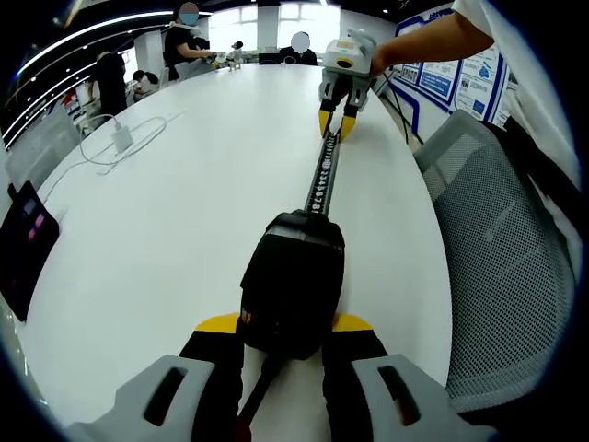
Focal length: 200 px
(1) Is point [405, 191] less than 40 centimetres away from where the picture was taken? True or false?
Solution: True.
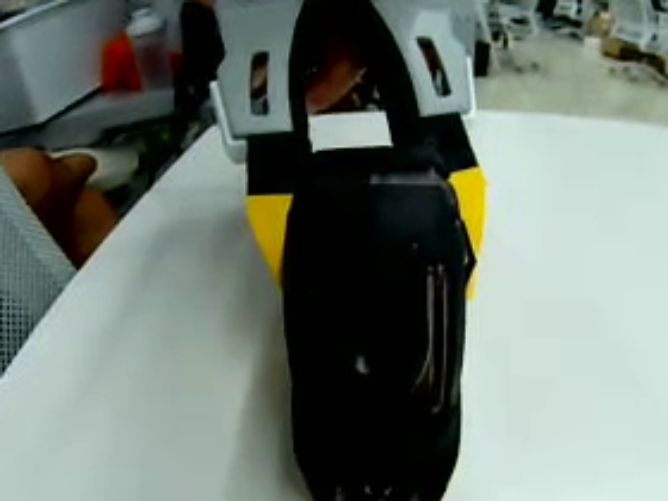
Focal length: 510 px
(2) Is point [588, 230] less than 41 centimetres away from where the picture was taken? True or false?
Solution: True.
